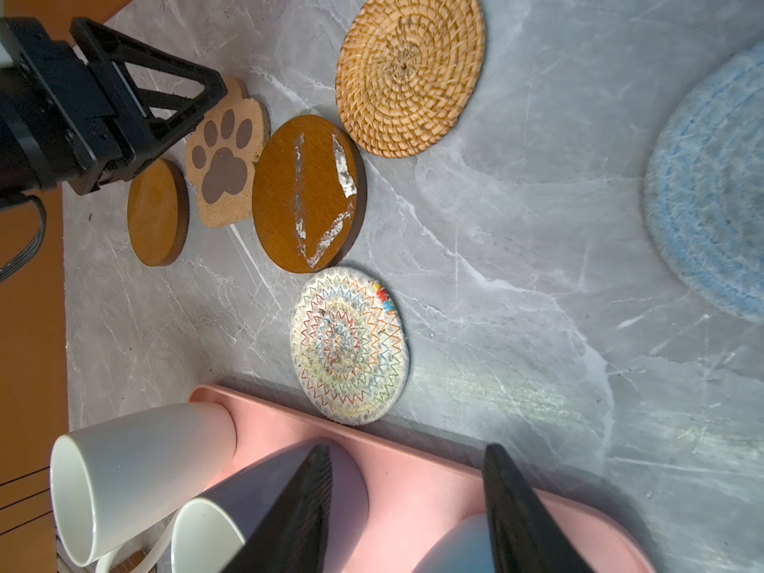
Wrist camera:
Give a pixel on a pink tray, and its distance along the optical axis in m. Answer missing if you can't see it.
(411, 496), 0.210m
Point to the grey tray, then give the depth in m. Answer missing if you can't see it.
missing
